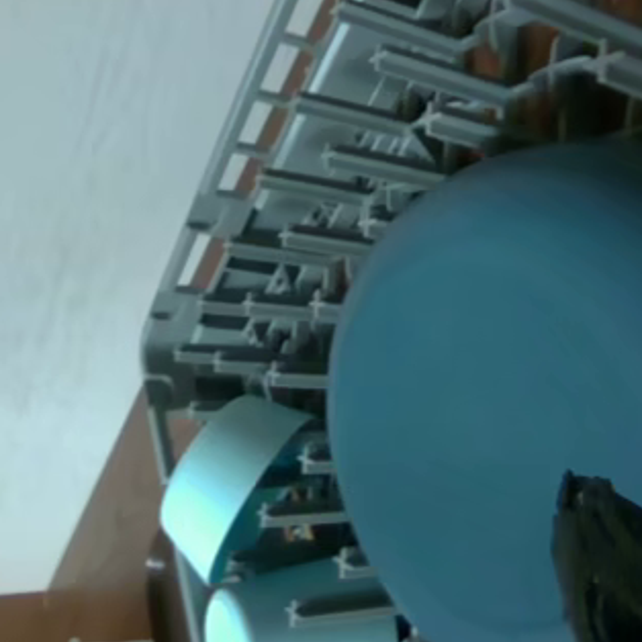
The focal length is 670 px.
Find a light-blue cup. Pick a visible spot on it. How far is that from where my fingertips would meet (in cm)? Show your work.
Where the fingertips would meet: pixel (247, 537), depth ≈ 9.5 cm
Light-blue cup: pixel (211, 503), depth ≈ 35.9 cm
Ahead = object depth − fingertip depth = 35.9 − 9.5 = 26.4 cm
Right of the fingertips ≈ -2.0 cm
Down from the fingertips ≈ 7.9 cm
Total distance = √(ahead² + right² + down²) = √(26.4² + (-2.0)² + 7.9²) = 27.6 cm
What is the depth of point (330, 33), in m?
0.40
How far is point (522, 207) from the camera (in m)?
0.20
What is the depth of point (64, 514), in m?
1.07
